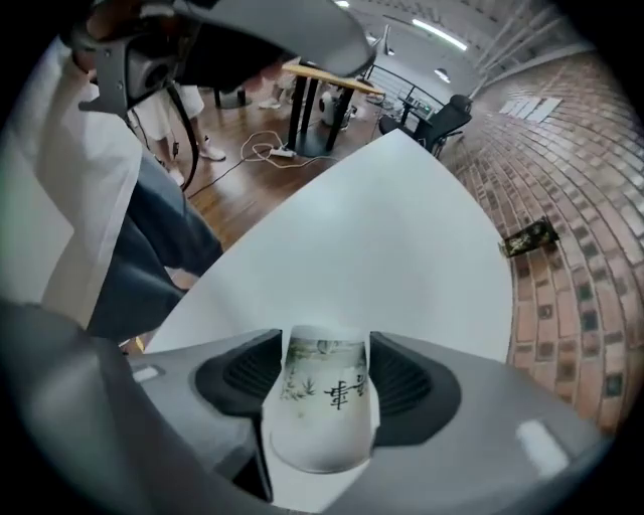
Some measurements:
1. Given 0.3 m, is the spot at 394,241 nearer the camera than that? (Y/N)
Y
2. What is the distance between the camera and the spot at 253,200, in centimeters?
110.0 cm
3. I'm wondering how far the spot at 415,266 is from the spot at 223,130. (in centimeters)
222.3 cm
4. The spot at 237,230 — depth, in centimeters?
100.8 cm
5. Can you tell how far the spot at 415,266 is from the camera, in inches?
7.8 in
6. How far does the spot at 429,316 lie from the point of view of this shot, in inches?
7.0 in
